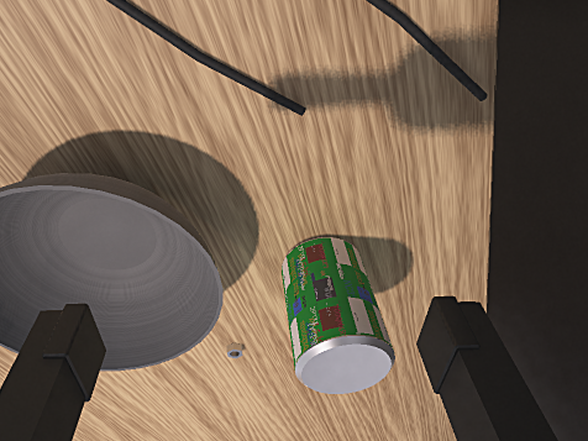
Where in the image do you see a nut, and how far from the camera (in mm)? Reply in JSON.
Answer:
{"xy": [235, 350], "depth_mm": 448}

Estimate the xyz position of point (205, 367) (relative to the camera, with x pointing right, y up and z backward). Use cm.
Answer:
(-10.5, -17.2, -47.7)

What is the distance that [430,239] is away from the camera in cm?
38.8

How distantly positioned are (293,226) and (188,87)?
146 millimetres

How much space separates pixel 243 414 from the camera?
557 mm

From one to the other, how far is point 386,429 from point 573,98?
20.30 inches

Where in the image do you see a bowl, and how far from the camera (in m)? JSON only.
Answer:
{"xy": [82, 263], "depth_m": 0.349}

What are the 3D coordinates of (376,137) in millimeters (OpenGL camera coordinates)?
(59, 61, -314)

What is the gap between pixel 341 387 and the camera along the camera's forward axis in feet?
1.053

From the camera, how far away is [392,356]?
0.304 m

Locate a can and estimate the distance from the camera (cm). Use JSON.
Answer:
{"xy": [334, 318], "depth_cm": 29.9}

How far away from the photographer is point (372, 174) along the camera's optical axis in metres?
0.334

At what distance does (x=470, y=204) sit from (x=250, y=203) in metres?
0.188

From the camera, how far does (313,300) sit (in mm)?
316

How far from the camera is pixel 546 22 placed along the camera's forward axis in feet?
1.813

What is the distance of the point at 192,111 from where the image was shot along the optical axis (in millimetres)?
281
